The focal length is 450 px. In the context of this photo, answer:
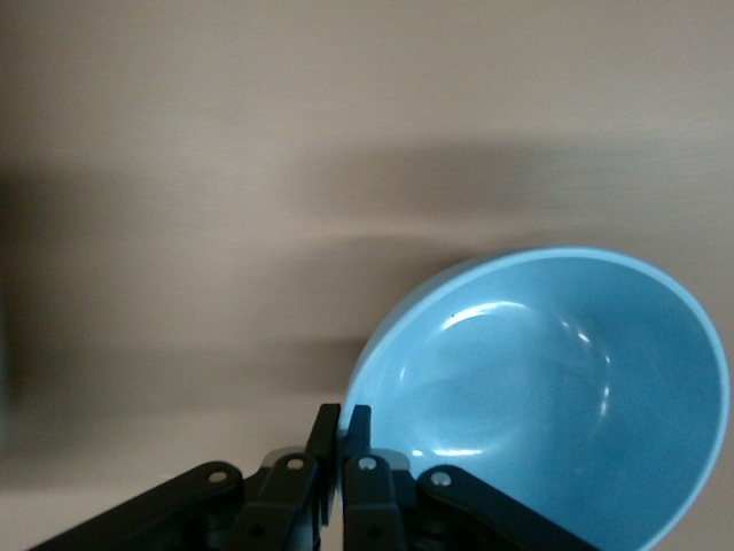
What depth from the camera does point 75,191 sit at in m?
0.180

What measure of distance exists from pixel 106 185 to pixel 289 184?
0.075 metres

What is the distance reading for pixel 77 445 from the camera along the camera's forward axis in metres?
0.202

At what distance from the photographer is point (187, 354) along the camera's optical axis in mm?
195

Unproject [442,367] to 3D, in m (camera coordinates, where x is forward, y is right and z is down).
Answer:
(0.188, 0.030, 0.037)

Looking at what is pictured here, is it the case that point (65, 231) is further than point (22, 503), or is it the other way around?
point (22, 503)

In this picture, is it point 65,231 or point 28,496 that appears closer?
point 65,231

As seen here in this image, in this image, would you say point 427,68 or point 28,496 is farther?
point 28,496

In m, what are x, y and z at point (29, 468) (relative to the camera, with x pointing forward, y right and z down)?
(0.204, -0.158, 0.087)

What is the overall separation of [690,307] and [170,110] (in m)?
0.205

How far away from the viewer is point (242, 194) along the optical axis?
0.182 meters

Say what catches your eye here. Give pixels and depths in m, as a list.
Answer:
- blue bowl (551, 392): 0.189 m

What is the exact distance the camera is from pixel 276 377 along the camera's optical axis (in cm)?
19.8

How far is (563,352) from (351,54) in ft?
0.487

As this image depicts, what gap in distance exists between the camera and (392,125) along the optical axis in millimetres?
178

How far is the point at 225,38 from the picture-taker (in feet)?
0.556

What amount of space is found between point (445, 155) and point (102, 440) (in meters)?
0.198

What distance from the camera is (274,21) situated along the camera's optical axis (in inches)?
6.65
